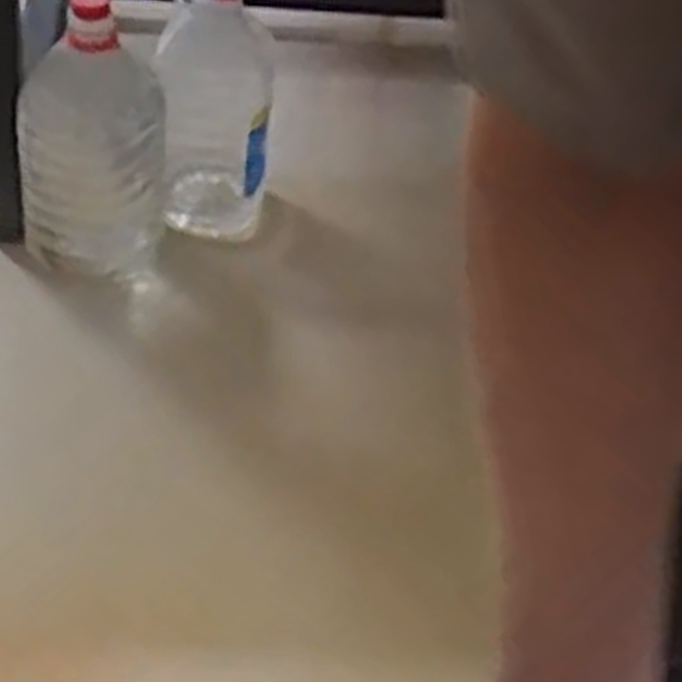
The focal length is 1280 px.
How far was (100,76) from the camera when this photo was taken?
144.9 centimetres

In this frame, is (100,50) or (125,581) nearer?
(125,581)

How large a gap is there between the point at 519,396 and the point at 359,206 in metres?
1.199

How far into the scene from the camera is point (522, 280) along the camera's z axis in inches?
17.37

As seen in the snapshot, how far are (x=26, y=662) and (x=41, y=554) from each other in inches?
5.07

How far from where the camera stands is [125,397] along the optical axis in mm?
1422

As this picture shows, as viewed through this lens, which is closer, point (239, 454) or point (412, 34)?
point (239, 454)

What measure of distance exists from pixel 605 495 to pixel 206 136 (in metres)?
1.203

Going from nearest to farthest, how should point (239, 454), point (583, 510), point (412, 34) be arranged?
point (583, 510) < point (239, 454) < point (412, 34)

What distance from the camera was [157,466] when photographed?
136.0 cm

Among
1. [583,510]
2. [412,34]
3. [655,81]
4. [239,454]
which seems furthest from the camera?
[412,34]

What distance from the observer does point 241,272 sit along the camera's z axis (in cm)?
156.8

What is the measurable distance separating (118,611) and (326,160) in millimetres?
1053

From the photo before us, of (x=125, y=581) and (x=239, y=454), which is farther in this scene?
(x=239, y=454)

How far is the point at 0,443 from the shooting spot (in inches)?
53.62

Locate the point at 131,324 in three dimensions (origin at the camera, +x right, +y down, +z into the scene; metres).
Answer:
(-0.248, -0.020, 1.505)

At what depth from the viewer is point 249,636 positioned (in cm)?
122.1

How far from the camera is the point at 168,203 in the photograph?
161.4 centimetres

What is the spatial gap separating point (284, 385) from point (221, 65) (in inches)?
15.61

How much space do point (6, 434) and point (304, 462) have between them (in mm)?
325

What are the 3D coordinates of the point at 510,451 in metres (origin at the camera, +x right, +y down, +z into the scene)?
(0.059, 0.039, 0.458)

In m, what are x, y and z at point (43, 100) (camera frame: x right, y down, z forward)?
(-0.326, -0.264, 1.395)

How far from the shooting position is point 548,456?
45.6 cm
